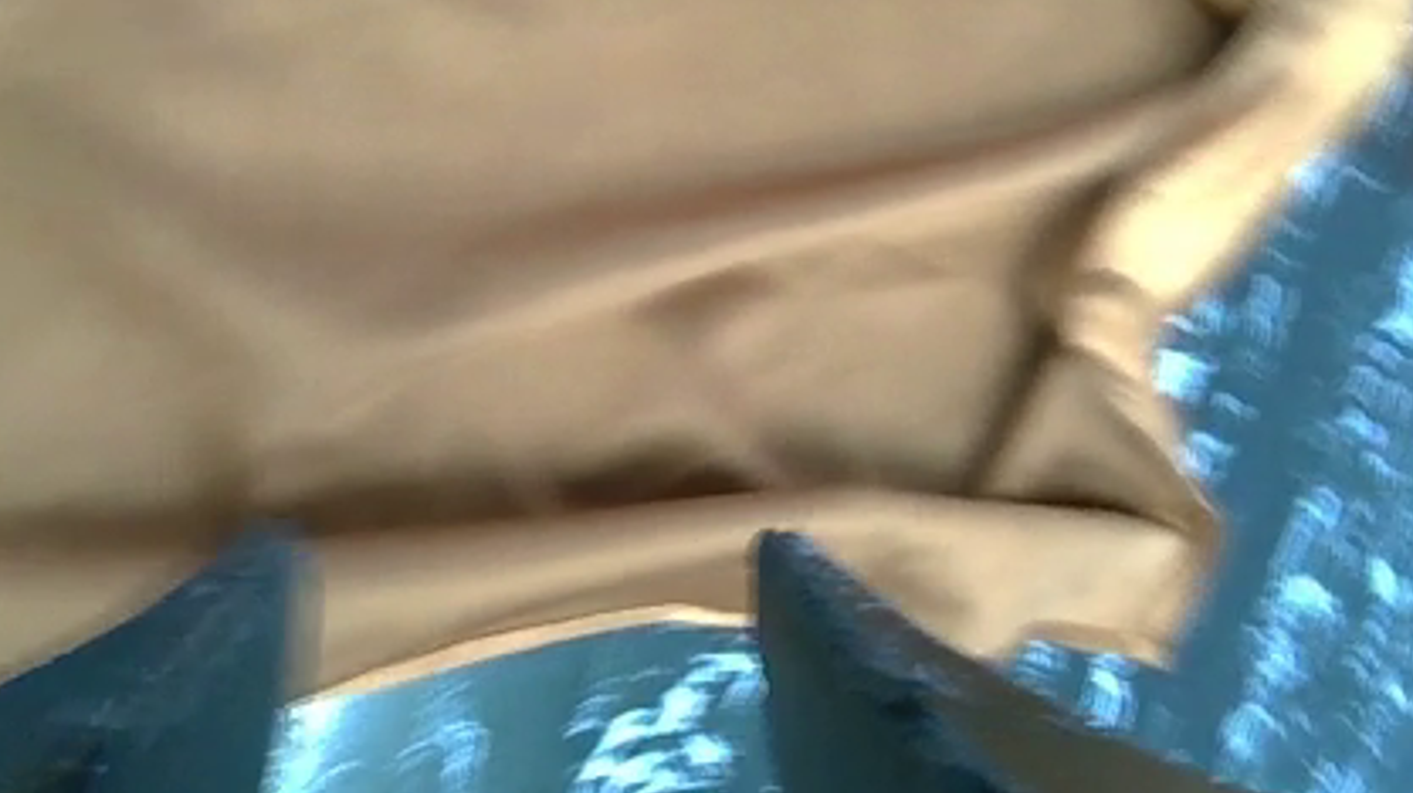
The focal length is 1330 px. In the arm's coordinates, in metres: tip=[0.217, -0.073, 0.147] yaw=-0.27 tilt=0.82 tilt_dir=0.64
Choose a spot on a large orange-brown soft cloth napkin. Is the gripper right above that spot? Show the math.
Large orange-brown soft cloth napkin: at (645, 62)
Where the gripper would land: (147, 330)
Offset right in the image ≈ 0.123 m
Offset up in the image ≈ 0.053 m
Image right, in the arm's axes = (cos(yaw), sin(yaw)) = (cos(-0.27), sin(-0.27)) = (0.964, -0.267)
Image up, in the arm's axes = (-sin(yaw), cos(yaw)) = (0.267, 0.964)
Move = offset right × image right + offset up × image up = 0.123 × (0.964, -0.267) + 0.053 × (0.267, 0.964) = (0.133, 0.018) m
New position = tip + move = (0.217, -0.073) + (0.133, 0.018) = (0.350, -0.055) m
Distance to move = √(0.133² + 0.018²) = 0.134 m
Lined up (within 0.02 m)? 0.134 ≥ 0.02, so no
